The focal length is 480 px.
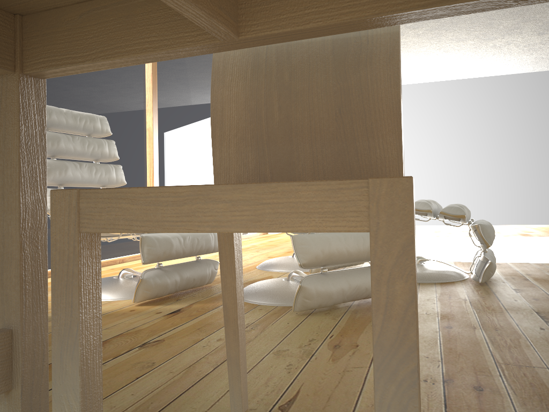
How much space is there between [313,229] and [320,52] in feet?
1.63

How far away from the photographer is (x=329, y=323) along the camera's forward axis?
1.65 metres

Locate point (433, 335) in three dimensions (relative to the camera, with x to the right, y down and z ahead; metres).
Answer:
(0.50, 0.44, 1.48)

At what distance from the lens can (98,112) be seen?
341cm

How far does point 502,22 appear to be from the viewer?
5.45 meters

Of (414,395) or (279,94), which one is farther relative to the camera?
(279,94)

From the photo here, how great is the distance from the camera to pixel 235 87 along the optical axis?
90 centimetres

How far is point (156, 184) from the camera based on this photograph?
4.06 metres

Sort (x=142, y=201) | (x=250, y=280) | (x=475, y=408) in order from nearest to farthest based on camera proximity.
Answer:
1. (x=142, y=201)
2. (x=475, y=408)
3. (x=250, y=280)

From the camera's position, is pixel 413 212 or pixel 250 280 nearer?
pixel 413 212

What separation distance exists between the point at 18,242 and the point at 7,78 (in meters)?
0.26

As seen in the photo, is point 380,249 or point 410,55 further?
point 410,55

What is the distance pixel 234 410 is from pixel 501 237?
500 centimetres

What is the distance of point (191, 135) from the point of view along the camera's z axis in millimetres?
4736

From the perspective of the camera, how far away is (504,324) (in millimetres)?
1584

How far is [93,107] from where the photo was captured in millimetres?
3361

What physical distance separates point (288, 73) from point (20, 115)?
0.45 metres

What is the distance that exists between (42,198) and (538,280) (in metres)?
2.43

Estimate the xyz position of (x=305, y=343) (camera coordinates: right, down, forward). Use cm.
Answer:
(9, 45, 141)

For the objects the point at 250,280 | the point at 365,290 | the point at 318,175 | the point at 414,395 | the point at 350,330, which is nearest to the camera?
the point at 414,395

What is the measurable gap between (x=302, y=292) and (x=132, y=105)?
263 cm

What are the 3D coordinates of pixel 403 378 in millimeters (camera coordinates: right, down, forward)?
(116, 167, 426)

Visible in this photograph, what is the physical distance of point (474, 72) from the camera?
7.58 meters
